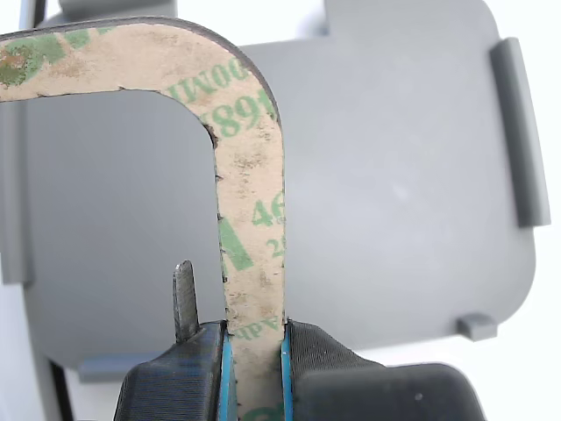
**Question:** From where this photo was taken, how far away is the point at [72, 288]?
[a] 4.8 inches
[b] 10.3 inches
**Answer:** [b] 10.3 inches

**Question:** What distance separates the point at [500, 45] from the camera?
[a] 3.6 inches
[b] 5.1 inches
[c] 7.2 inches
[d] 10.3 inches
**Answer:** [d] 10.3 inches

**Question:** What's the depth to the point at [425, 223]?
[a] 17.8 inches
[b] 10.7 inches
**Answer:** [b] 10.7 inches

